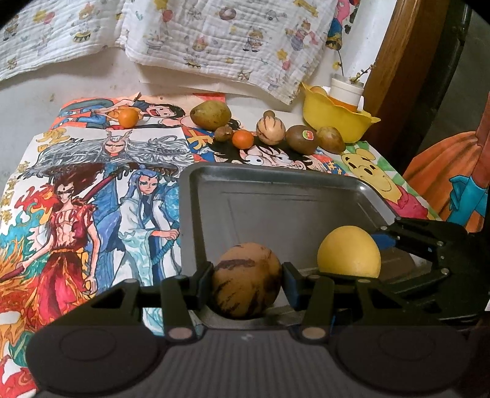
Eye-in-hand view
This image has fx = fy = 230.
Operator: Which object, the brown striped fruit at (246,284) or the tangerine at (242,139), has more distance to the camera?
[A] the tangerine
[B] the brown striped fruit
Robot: A
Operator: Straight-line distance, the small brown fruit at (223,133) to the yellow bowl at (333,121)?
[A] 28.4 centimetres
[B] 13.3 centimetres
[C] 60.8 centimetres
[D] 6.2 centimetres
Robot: A
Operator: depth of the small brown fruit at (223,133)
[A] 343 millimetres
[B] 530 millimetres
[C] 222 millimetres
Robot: A
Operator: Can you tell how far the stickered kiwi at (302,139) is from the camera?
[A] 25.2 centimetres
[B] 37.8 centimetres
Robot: B
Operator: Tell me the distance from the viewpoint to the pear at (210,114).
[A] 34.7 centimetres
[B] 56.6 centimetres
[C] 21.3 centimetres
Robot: A
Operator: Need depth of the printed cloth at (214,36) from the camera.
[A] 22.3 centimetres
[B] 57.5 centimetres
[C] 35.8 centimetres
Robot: C
